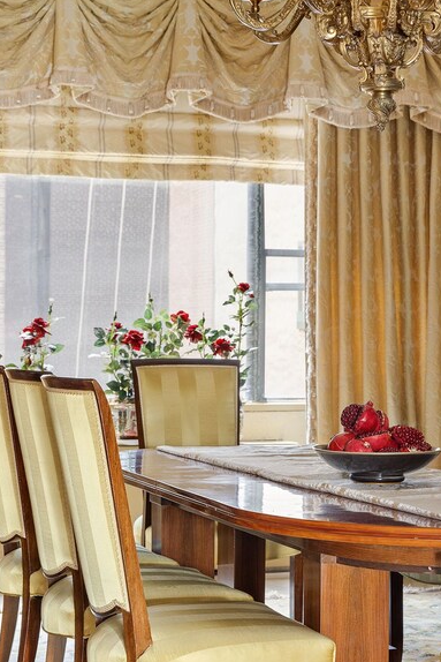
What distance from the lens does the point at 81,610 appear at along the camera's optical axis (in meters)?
3.00

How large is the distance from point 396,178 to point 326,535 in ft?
11.8

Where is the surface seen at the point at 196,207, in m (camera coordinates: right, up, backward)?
(-0.12, 0.63, -6.25)

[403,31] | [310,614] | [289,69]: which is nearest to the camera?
[310,614]

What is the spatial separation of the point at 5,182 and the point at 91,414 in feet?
11.8

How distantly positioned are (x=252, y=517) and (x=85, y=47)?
127 inches

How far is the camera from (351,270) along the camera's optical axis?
19.1 ft

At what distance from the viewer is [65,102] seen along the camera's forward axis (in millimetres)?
5767

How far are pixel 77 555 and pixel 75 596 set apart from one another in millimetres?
136

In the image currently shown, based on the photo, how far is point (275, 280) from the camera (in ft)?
20.7

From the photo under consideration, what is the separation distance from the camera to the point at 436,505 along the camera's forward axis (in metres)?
2.71

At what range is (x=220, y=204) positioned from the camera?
20.6 ft

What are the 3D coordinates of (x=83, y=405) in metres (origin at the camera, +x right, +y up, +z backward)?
(-0.29, -0.16, -2.62)

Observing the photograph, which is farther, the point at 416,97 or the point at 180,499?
the point at 416,97

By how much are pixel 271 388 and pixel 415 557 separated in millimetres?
3801

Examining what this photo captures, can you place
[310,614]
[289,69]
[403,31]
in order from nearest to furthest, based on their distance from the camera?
[310,614] → [403,31] → [289,69]

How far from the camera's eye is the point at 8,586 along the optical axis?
3630mm

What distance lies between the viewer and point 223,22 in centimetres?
549

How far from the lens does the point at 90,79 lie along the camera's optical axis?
17.5 ft

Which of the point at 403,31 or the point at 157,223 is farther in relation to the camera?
the point at 157,223

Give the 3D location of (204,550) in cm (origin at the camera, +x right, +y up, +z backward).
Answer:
(-5, -69, -385)

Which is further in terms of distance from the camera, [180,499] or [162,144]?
[162,144]

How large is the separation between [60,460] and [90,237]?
127 inches
